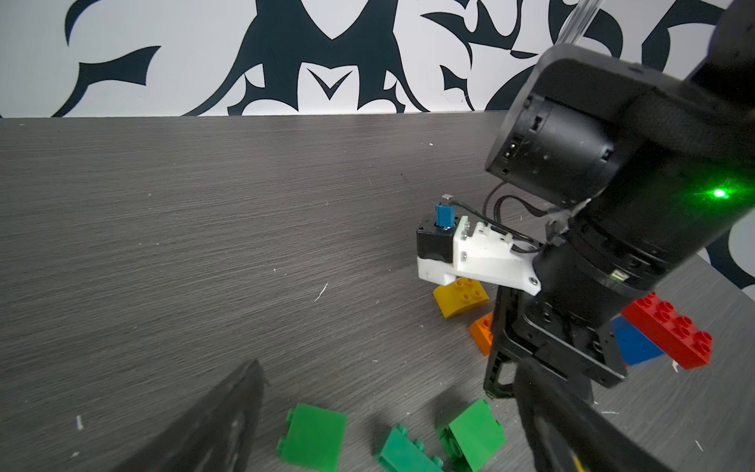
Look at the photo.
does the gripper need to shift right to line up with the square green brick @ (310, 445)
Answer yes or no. no
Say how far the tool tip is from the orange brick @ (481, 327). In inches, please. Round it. Estimated at 9 inches.
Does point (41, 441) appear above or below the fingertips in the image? Point (41, 441) appears below the fingertips in the image.
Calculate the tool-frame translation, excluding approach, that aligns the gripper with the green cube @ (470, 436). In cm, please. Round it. In the tool frame, pointing the fingers straight at the green cube @ (470, 436) calls for a shift of 7 centimetres to the right and 14 centimetres down.
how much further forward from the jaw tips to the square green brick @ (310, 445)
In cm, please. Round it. Estimated 4 centimetres.
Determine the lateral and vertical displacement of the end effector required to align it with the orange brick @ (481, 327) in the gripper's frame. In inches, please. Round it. In gripper coordinates, pointing the fingers straight at the orange brick @ (481, 327) calls for a shift of 4 inches to the right and 5 inches down.
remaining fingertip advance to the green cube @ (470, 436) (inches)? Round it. Close to 2 inches.
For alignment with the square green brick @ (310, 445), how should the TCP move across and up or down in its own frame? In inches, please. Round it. The alignment correction needed for the square green brick @ (310, 445) in the gripper's own frame is 2 inches to the left and 5 inches down.
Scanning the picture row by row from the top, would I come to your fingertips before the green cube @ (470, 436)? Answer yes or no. Yes.
